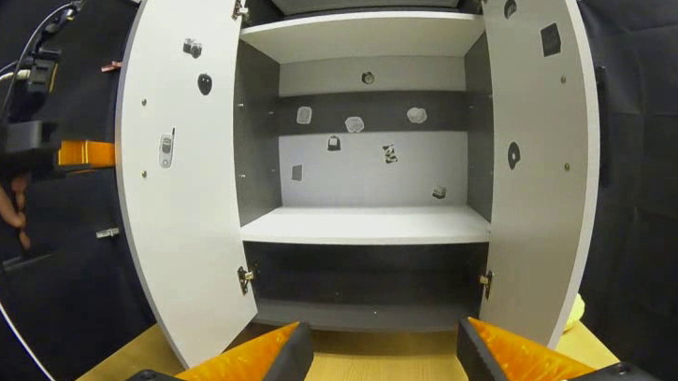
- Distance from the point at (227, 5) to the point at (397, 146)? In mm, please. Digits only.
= 553
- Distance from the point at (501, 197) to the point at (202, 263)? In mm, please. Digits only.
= 495
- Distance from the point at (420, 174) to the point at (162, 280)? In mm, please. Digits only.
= 634
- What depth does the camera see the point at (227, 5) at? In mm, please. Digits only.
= 436
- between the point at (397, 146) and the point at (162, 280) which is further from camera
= point at (397, 146)
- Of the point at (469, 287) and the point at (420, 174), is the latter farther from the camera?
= yep
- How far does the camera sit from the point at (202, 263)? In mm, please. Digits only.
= 439
